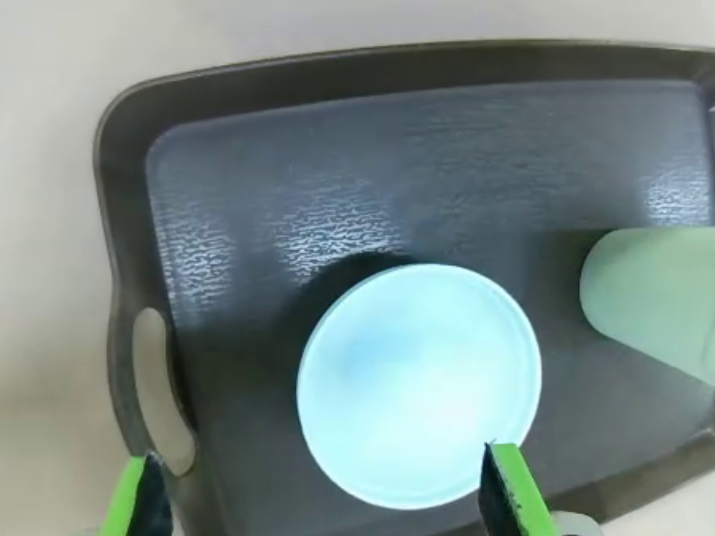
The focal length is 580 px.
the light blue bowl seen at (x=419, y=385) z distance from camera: 24.7 centimeters
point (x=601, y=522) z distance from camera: 31.6 centimeters
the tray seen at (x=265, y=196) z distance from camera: 27.8 centimeters
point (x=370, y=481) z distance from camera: 24.5 centimeters
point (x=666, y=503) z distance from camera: 36.7 centimeters
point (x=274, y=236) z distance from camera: 28.0 centimeters
